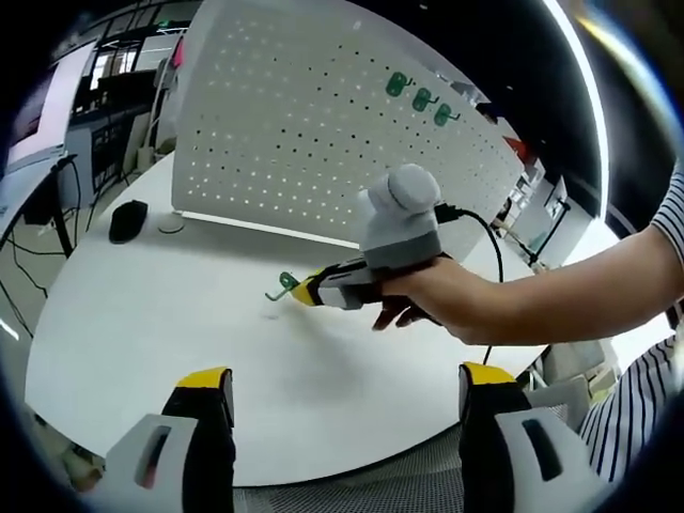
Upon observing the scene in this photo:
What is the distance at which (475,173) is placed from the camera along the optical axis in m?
0.405

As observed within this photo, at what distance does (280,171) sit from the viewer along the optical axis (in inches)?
12.77

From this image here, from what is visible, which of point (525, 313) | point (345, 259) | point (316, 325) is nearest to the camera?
point (525, 313)

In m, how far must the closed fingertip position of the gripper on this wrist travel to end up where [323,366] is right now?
0.136

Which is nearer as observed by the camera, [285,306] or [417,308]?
[417,308]

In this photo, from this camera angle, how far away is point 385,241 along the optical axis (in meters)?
0.171

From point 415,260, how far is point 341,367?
15.9 centimetres

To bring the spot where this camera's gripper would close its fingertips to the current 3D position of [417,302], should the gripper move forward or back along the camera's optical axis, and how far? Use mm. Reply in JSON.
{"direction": "forward", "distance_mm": 52}

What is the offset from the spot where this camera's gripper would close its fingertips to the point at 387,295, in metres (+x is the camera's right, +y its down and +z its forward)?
(0.041, -0.023, 0.071)

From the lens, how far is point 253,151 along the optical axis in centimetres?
29.0

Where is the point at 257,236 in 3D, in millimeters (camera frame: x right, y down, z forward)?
(-149, -46, 368)

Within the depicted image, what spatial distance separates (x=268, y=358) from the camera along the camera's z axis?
0.723 feet

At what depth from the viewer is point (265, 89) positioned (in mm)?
230

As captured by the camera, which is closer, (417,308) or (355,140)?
(417,308)

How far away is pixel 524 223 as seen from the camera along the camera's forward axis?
144.98 inches

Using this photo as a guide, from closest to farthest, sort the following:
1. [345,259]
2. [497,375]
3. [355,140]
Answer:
[497,375] < [355,140] < [345,259]

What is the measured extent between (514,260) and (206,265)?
1.726 metres

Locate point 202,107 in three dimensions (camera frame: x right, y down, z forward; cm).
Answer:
(-20.2, -22.3, 21.7)

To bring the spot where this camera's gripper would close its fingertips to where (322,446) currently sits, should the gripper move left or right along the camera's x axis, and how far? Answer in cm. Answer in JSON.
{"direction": "left", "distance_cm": 1.8}

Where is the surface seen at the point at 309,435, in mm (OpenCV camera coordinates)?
(-33, 166, 171)

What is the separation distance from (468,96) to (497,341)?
10.076 ft

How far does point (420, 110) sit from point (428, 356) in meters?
0.397

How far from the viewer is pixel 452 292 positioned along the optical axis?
0.159 m

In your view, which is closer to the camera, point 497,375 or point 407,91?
point 497,375

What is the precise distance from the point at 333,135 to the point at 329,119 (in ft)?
0.089

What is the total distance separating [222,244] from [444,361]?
1.309ft

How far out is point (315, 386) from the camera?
0.218m
